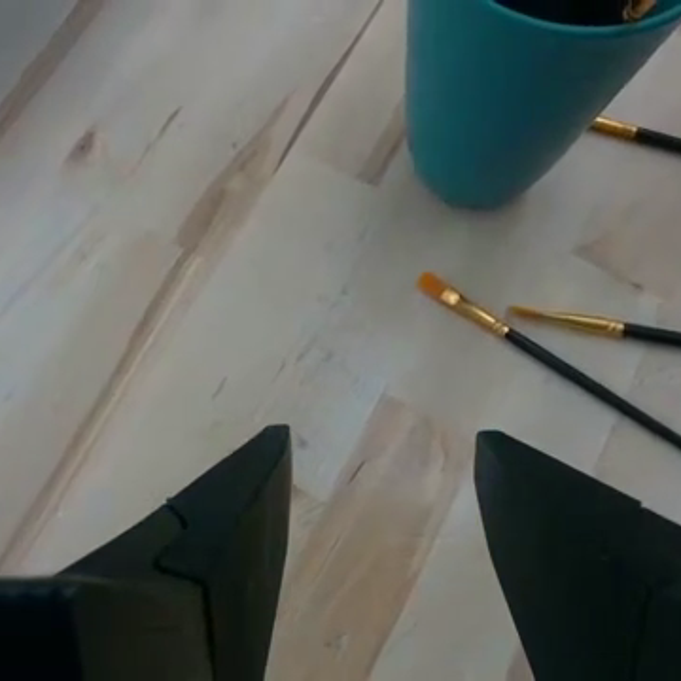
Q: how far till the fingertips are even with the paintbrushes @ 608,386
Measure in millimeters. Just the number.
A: 131
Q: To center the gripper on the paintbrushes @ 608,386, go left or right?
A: right
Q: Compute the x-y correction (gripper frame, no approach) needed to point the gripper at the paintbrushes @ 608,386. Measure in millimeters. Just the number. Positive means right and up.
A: [103, -44]
